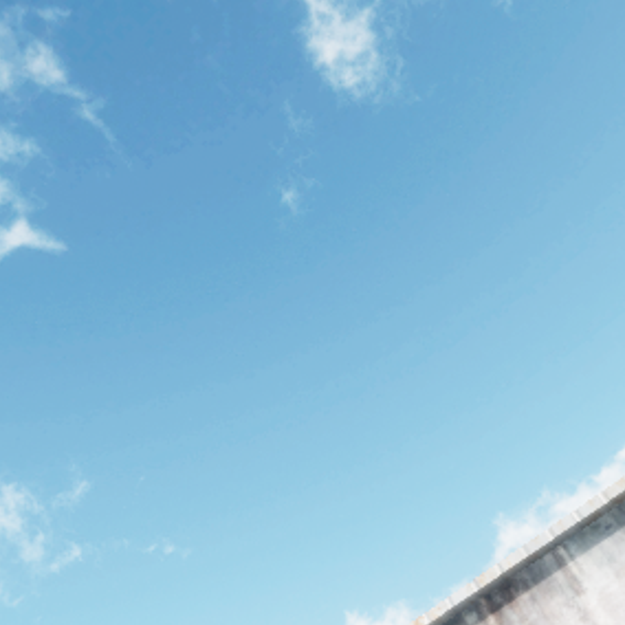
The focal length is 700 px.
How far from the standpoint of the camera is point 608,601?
449 inches

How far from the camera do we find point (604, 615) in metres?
11.4

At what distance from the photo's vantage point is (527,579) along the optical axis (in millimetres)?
12400

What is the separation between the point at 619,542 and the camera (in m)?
11.8

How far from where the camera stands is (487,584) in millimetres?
12384
